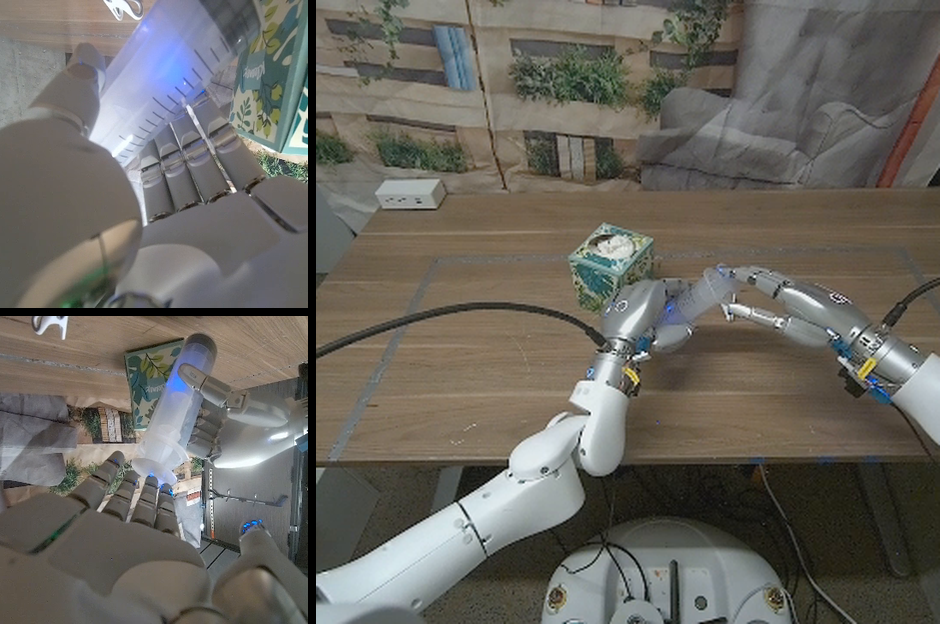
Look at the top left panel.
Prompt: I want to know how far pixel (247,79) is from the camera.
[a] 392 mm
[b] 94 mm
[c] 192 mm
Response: c

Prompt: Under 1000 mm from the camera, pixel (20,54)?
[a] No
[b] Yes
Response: b

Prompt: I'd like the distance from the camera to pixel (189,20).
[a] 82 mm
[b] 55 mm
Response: a

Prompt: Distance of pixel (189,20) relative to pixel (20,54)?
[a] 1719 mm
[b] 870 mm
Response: b

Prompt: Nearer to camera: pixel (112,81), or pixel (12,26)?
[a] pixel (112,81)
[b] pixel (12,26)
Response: a

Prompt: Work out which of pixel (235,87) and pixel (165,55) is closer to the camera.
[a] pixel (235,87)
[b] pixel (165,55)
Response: b

